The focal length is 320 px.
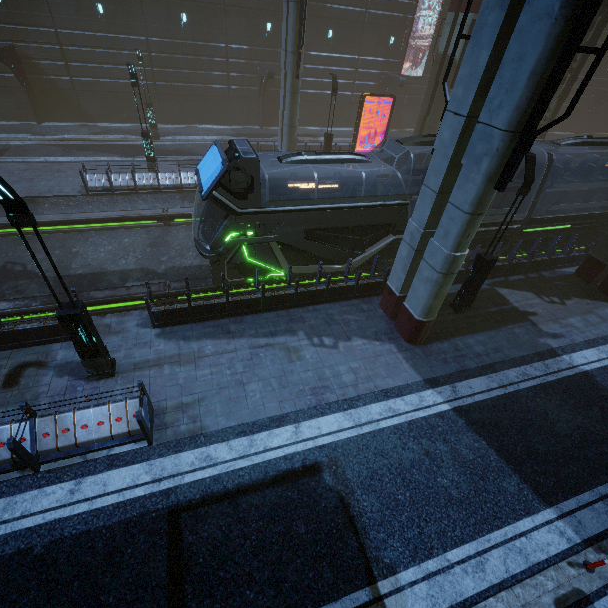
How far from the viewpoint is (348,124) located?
33562 millimetres

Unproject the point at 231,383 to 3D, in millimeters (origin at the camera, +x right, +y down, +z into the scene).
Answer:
(-2088, 2282, 9138)

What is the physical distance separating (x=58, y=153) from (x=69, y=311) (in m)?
20.2

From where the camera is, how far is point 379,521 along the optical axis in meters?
6.92

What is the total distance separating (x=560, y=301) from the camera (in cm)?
1376

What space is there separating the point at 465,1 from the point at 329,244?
1891cm

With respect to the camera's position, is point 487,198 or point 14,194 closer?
point 14,194

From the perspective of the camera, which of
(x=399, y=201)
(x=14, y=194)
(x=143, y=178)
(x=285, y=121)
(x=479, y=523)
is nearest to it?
(x=14, y=194)

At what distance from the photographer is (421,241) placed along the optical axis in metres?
9.64

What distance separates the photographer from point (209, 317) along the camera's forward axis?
10.8m

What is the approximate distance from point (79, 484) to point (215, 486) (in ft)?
9.55

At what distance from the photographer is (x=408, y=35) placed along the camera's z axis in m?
29.5

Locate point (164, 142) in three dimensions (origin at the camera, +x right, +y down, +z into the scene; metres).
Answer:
(-10.79, -12.46, 24.64)

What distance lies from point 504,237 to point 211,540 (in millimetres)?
16366

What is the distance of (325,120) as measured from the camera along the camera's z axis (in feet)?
107

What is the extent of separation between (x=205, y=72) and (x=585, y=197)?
28935 millimetres

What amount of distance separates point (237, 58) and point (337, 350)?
28486mm

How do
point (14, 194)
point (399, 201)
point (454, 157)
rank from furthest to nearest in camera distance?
1. point (399, 201)
2. point (454, 157)
3. point (14, 194)

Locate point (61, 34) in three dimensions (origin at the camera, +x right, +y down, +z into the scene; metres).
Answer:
(-17.42, -19.33, 22.85)

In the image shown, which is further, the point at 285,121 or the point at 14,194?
the point at 285,121

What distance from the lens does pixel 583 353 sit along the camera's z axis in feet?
37.7

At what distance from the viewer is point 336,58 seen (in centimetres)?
2922

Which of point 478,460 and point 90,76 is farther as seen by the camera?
point 90,76
